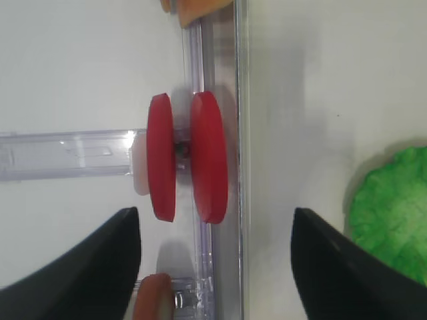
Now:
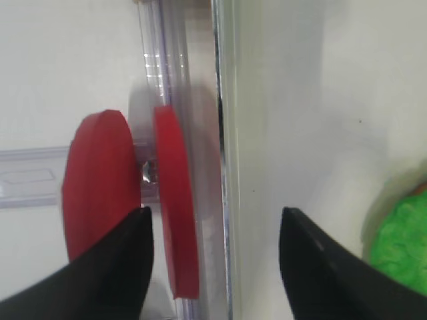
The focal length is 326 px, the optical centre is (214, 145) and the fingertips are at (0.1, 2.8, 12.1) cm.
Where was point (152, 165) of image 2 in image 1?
[185, 145]
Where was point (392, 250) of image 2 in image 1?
[365, 213]
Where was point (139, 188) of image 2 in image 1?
[175, 162]
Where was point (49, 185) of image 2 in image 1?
[109, 159]
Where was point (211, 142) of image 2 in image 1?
[229, 131]
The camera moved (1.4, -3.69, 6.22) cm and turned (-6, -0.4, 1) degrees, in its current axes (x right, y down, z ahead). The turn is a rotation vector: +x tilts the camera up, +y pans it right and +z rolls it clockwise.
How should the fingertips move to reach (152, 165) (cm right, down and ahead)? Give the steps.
Match in image 1: (185, 145)
Lens distortion: small
Corrected for the turn = (185, 145) rotated by (6, 0.4, -1) degrees = (187, 111)
Parallax in y = 111 - 165 = -54 px
Pixels from centre = 111 - 145 = -34 px
Depth = (focal length * move down - pixels from centre * move ahead) / parallax = (326 * (-3.69) - (-34) * 6.22) / (-54) = (-1202.94 - (-211.48)) / (-54) = -991.46 / (-54) = 18.4 cm
Right of the camera = (x - centre x) * depth / focal length = (152 - 214) * 18.4 / 326 = -3.5 cm
Down from the camera = (y - centre y) * depth / focal length = (165 - 145) * 18.4 / 326 = 1.1 cm
From the fingertips = (right, down, depth) - fingertips = (-3.5, 1.1, 18.4) - (0.1, 2.8, 12.1) = (-3.6, -1.7, 6.3) cm
Would closing now pinch that exact spot? no
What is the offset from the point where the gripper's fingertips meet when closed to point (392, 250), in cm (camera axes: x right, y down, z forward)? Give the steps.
Match in image 1: (365, 213)
Lens distortion: small
Corrected for the turn = (365, 213) rotated by (6, 0.4, -1) degrees = (366, 176)
Parallax in y = 176 - 250 = -74 px
Pixels from centre = 176 - 145 = 31 px
Depth = (focal length * move down - pixels from centre * move ahead) / parallax = (326 * (-3.69) - 31 * 6.22) / (-74) = (-1202.94 - 192.82) / (-74) = -1395.76 / (-74) = 18.9 cm
Right of the camera = (x - centre x) * depth / focal length = (392 - 214) * 18.9 / 326 = 10.3 cm
Down from the camera = (y - centre y) * depth / focal length = (250 - 145) * 18.9 / 326 = 6.1 cm
From the fingertips = (right, down, depth) - fingertips = (10.3, 6.1, 18.9) - (0.1, 2.8, 12.1) = (10.2, 3.3, 6.8) cm
Would closing now pinch that exact spot? no
